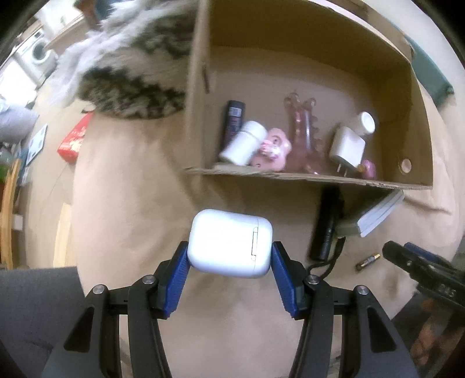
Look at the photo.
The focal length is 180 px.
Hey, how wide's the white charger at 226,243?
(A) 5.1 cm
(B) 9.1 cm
A

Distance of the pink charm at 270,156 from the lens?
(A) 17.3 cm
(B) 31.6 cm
A

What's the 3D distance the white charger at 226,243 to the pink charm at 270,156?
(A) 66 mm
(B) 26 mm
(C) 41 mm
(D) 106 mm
D

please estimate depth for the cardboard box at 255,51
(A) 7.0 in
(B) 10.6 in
A

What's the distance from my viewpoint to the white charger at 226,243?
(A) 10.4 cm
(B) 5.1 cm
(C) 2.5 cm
A

